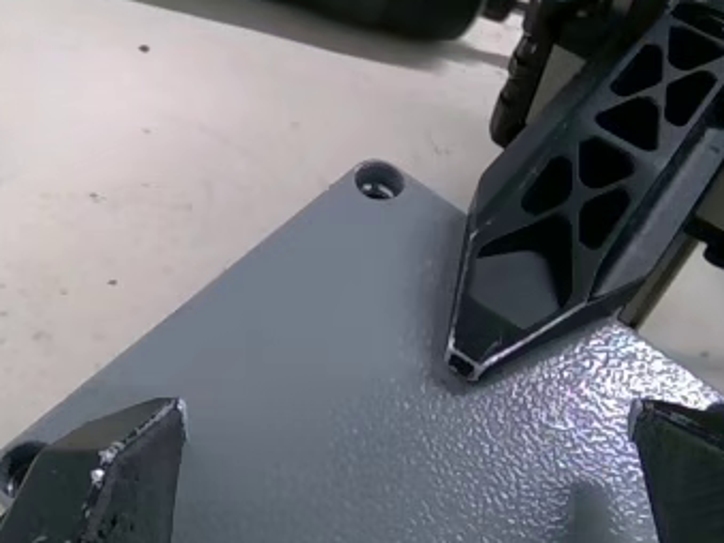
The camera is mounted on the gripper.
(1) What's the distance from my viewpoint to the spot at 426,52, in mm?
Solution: approx. 310 millimetres
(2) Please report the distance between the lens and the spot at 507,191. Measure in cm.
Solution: approx. 11.9 centimetres
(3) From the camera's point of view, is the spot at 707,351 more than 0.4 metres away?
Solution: no
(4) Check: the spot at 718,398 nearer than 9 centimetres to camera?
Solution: no
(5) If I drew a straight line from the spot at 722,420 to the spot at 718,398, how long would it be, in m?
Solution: approx. 0.032 metres
